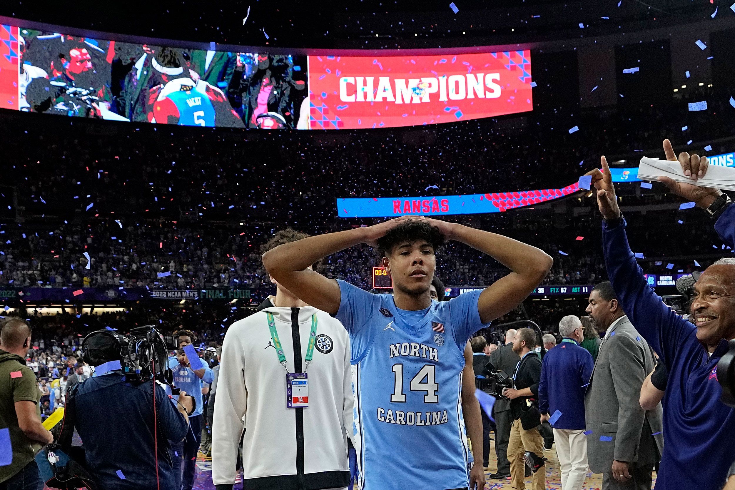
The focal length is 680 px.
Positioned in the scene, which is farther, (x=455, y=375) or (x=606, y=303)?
(x=606, y=303)

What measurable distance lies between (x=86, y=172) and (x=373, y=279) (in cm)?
1641

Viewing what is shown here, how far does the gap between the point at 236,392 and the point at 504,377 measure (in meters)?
5.59

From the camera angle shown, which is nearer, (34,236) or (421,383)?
(421,383)

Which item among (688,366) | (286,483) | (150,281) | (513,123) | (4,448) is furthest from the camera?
(513,123)

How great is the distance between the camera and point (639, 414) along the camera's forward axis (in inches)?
163

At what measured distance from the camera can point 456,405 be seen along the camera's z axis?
2.57 metres

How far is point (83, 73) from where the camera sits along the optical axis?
2805 centimetres

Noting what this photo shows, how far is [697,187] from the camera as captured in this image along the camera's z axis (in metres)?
2.56

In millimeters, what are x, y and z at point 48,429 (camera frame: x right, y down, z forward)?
(-2205, 1272, 4664)

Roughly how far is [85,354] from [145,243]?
26914 millimetres

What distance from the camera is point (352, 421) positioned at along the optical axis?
3193 mm

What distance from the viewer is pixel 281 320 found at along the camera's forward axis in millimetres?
3252

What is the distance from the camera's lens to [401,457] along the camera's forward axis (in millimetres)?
2398

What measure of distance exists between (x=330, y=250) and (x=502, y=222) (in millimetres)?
31126

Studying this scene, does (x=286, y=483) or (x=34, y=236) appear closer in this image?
(x=286, y=483)

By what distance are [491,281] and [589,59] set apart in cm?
1163

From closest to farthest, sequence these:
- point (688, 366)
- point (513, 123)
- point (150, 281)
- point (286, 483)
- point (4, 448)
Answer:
1. point (688, 366)
2. point (286, 483)
3. point (4, 448)
4. point (150, 281)
5. point (513, 123)

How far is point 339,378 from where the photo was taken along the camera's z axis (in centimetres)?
326

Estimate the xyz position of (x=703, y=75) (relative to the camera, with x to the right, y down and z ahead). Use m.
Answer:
(14.50, -7.34, 29.14)

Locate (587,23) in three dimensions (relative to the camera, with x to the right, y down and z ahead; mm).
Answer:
(9736, -9769, 29828)

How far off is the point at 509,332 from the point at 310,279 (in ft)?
22.5

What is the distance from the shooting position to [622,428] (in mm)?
4113
